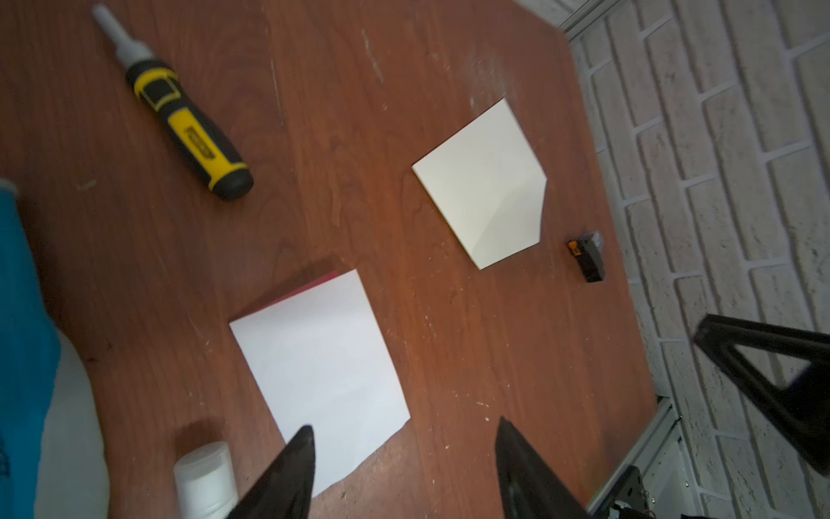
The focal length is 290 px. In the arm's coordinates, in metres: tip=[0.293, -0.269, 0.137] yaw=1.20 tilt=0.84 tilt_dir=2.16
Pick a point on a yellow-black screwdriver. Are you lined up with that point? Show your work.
Yellow-black screwdriver: at (189, 122)
Going straight down, the gripper lands at: (299, 381)
Offset right in the picture ≈ -0.078 m
Offset up in the picture ≈ 0.146 m
Picture right, in the arm's axes = (cos(yaw), sin(yaw)) = (cos(1.20), sin(1.20)) = (0.362, 0.932)
Picture up, in the arm's axes = (-sin(yaw), cos(yaw)) = (-0.932, 0.362)
Move = offset right * picture right + offset up * picture up = -0.078 * (0.362, 0.932) + 0.146 * (-0.932, 0.362) = (-0.164, -0.020) m
New position = tip + move = (0.293, -0.269) + (-0.164, -0.020) = (0.129, -0.289) m
Distance to move = sqrt((-0.164)^2 + (-0.020)^2) = 0.165 m
Lined up (within 0.02 m)? 0.165 >= 0.02, so no
